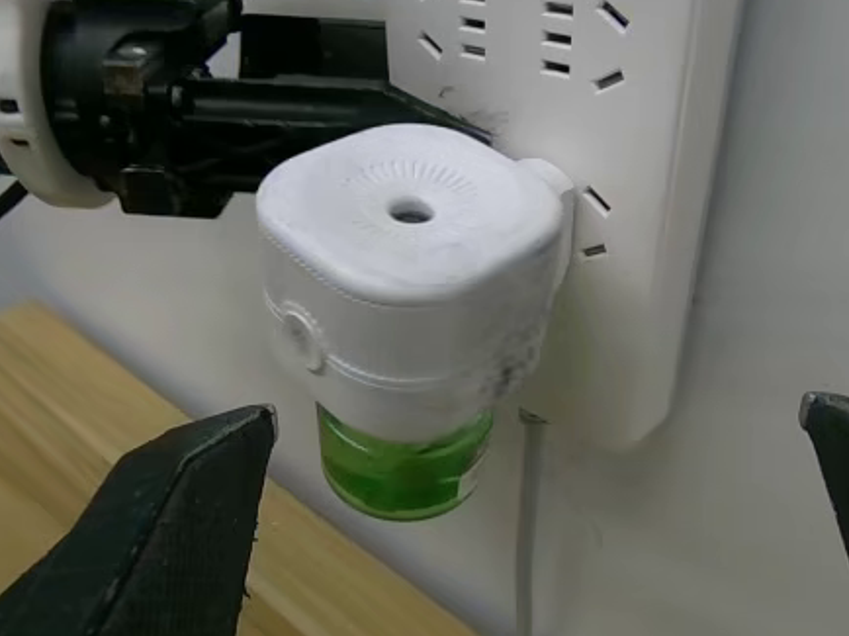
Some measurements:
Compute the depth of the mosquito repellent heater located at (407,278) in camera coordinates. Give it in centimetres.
11.9 cm.
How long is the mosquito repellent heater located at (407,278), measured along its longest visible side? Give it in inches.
3.3 in.
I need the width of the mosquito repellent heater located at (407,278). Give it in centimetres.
5.2 cm.
